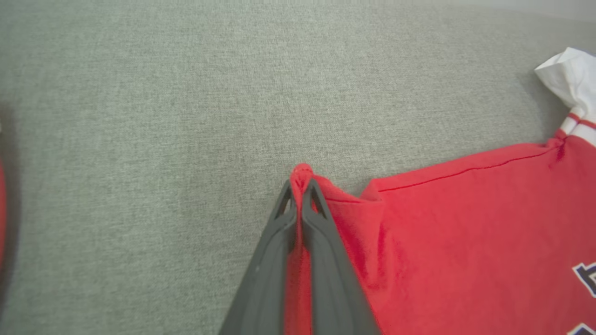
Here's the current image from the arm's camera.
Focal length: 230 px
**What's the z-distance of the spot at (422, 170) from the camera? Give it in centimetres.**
Around 12.7 cm.

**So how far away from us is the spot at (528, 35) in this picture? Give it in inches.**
Around 7.7 in.

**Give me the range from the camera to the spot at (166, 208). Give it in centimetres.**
Around 10.4 cm.

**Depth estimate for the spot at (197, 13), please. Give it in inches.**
Around 6.0 in.

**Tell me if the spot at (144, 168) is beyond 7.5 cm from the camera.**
Yes.

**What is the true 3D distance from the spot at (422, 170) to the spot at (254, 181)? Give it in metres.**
Around 0.093 m.

